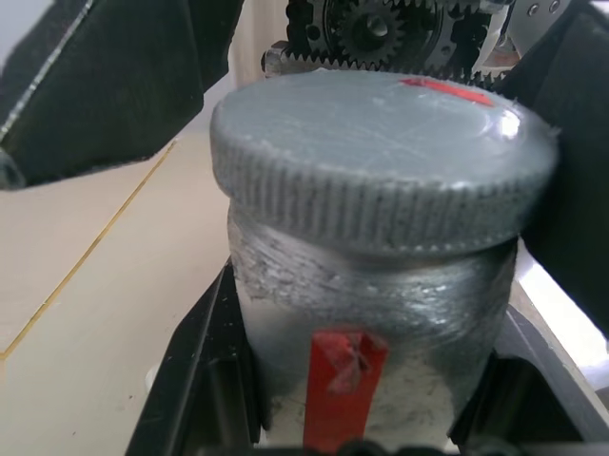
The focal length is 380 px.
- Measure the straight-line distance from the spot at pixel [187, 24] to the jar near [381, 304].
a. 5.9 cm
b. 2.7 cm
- a
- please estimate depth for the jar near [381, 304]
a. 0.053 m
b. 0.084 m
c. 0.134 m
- a
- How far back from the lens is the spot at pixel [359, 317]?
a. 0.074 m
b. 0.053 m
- b
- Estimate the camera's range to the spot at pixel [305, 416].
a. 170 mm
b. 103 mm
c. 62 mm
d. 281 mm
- c
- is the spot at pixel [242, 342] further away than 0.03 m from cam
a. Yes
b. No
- a
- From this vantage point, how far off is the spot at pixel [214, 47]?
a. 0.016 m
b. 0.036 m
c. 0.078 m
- c
